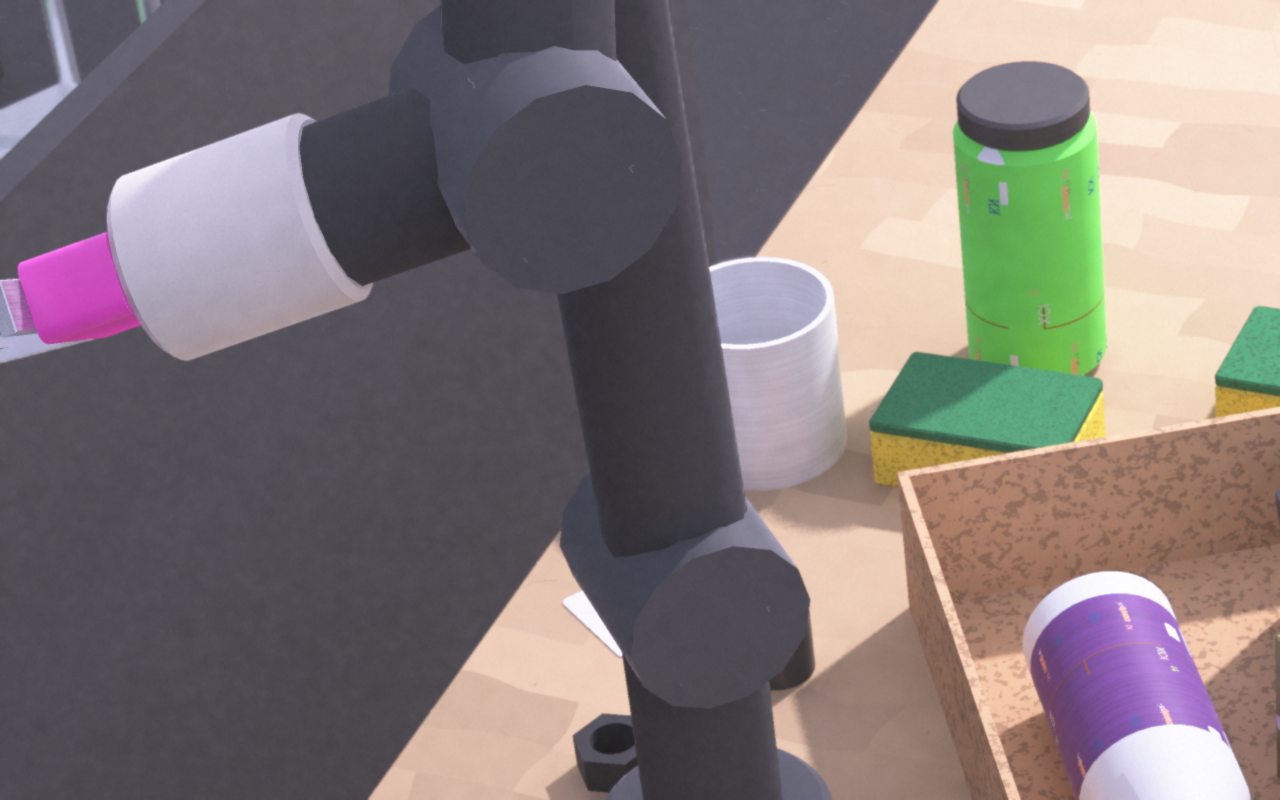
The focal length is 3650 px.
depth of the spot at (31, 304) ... 1.20 meters
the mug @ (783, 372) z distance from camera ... 1.69 meters
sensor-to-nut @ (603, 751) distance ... 1.58 meters
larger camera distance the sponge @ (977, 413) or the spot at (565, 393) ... the spot at (565, 393)
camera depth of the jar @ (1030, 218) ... 1.71 meters
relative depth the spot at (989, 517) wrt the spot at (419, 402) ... -0.42 meters
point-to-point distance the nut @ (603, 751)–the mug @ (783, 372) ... 0.22 meters
